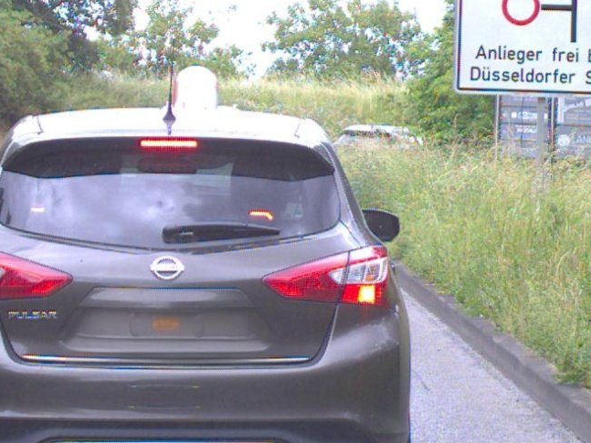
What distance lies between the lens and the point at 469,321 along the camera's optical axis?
23.2 metres

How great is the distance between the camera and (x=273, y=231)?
10.8 meters

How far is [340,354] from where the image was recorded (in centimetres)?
1078

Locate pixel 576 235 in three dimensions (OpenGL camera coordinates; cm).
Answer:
(192, -10, -2132)

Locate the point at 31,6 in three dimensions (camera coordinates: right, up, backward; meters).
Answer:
(-6.70, 5.42, -79.68)

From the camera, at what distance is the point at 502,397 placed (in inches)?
670

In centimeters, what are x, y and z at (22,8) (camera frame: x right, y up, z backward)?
(-691, 534, -7939)

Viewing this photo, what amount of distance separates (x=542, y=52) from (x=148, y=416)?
1806cm

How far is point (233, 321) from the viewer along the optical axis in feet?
35.0

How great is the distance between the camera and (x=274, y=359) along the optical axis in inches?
423

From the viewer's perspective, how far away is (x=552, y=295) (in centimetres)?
1941

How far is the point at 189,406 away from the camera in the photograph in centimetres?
1062

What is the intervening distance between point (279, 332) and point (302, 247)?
0.33 metres

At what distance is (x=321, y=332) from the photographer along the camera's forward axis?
10.7 meters
